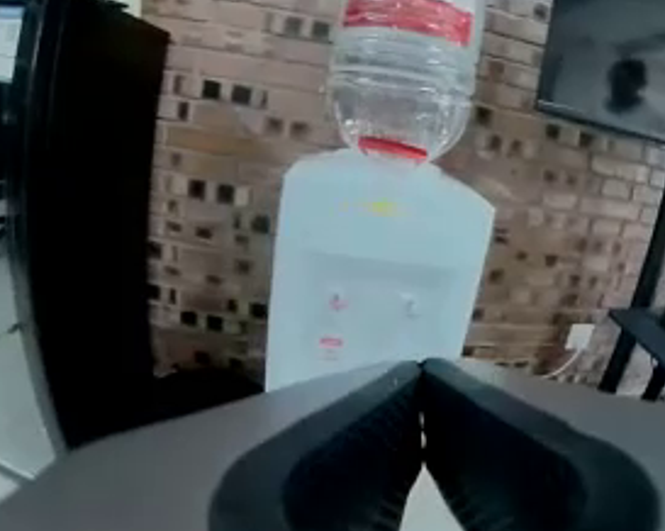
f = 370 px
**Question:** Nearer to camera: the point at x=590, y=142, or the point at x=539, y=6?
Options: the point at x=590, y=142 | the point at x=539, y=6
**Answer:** the point at x=539, y=6

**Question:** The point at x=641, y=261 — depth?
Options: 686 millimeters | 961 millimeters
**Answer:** 961 millimeters

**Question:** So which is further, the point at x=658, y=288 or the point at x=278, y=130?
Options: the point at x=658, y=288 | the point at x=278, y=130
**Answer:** the point at x=658, y=288

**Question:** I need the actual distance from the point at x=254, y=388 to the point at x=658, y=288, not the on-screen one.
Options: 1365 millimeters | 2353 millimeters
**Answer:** 1365 millimeters

